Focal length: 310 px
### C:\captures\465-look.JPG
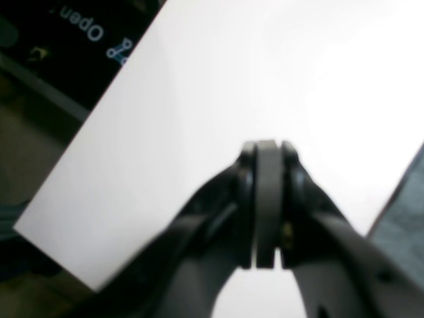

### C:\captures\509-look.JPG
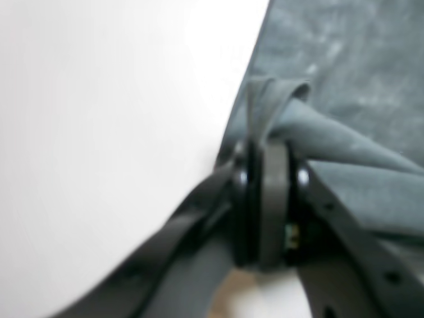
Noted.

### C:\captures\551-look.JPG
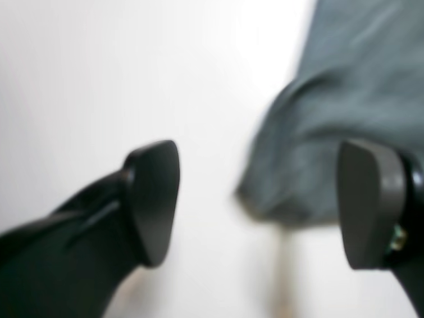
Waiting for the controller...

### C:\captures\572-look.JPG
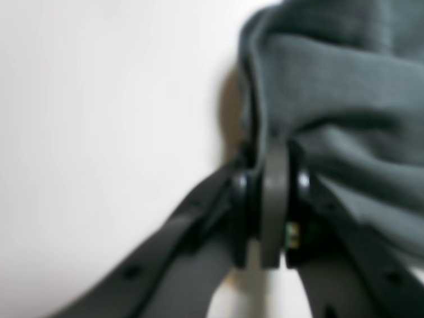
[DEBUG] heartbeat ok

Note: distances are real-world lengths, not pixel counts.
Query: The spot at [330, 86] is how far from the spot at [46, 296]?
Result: 14.4 cm.
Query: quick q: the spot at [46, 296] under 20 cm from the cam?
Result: Yes.
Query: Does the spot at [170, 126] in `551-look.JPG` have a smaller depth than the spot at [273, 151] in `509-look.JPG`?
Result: No.
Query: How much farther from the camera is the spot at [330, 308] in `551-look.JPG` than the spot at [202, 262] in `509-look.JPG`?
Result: 8.6 cm.
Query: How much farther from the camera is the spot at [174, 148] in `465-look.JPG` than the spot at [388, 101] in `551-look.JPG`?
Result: 8.4 cm.
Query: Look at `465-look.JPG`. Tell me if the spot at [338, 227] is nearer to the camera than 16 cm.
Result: Yes.
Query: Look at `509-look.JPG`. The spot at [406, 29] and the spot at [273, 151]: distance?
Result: 13.8 cm.
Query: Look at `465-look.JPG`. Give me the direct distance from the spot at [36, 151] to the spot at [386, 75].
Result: 120.2 cm.
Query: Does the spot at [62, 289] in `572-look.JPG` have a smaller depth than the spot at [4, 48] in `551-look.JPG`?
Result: Yes.
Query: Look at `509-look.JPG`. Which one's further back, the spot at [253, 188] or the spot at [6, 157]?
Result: The spot at [6, 157].
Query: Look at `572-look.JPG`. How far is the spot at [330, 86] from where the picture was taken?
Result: 10.6 cm.
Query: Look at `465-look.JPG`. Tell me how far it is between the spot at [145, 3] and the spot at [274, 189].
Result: 70.7 cm.
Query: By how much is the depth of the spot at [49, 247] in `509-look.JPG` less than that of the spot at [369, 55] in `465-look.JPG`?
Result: 4.4 cm.
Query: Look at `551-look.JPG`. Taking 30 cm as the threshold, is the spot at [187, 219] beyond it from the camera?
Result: No.
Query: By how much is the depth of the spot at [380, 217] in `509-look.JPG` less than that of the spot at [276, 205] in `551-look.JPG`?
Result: 4.8 cm.
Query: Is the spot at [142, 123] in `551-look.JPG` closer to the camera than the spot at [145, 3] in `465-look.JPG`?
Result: Yes.
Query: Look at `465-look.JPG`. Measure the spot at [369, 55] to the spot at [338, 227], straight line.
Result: 19.8 cm.
